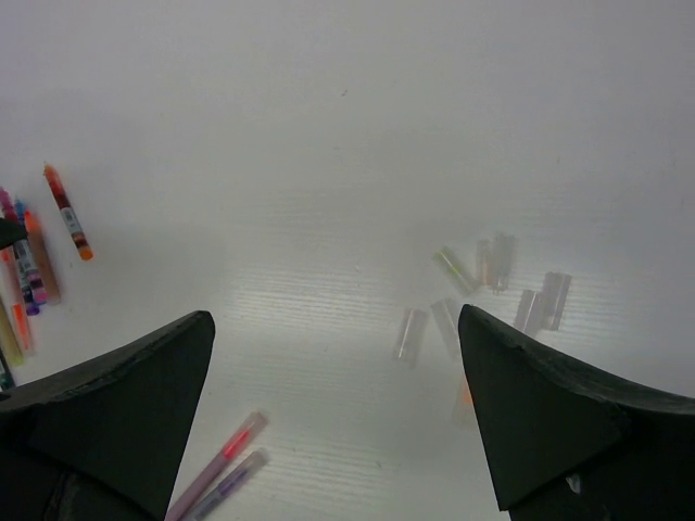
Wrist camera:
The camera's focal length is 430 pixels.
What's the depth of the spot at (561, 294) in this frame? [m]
~0.299 m
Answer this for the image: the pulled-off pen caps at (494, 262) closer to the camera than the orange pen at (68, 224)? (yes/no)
Yes
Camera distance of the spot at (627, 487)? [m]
~0.062 m
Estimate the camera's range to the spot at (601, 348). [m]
~0.287 m
